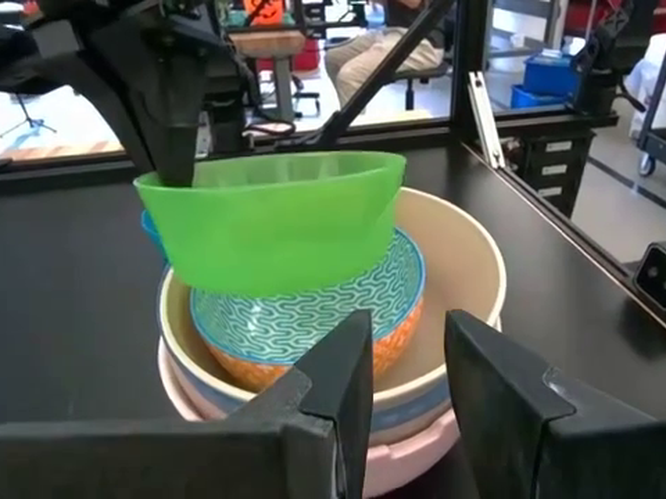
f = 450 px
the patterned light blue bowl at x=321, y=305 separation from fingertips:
8.1 cm
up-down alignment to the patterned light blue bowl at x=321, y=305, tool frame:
down 2.8 cm
